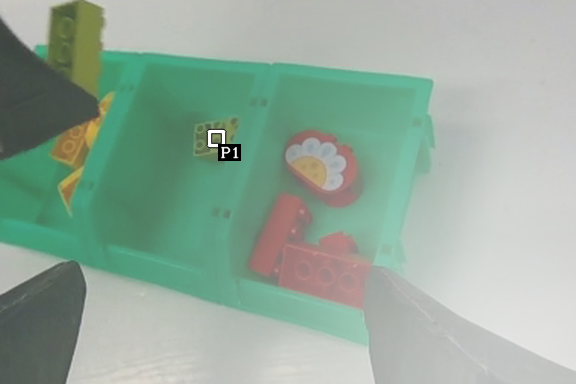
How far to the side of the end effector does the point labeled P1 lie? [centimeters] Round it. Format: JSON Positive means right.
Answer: {"right_cm": -2}
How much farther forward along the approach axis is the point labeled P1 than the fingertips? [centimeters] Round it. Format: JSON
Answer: {"estimate_cm": 28}
